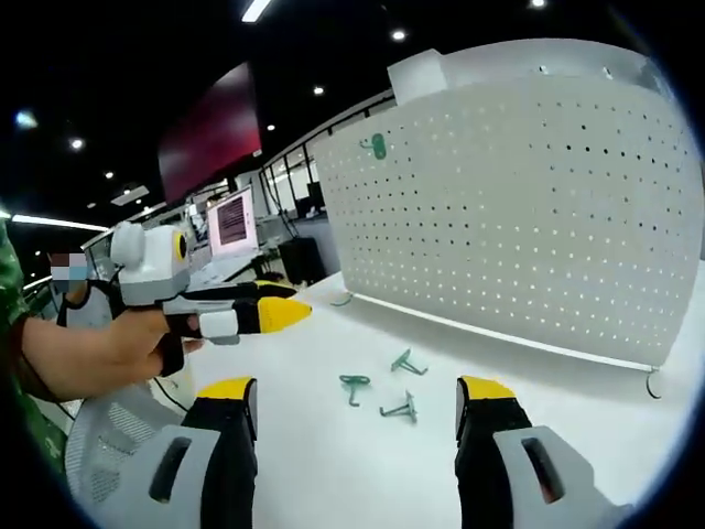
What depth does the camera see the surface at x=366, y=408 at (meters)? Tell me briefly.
The depth of the surface at x=366, y=408 is 0.264 meters.

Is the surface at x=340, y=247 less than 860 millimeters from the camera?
yes

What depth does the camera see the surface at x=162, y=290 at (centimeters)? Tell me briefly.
The surface at x=162, y=290 lies at roughly 14.3 centimeters from the camera.

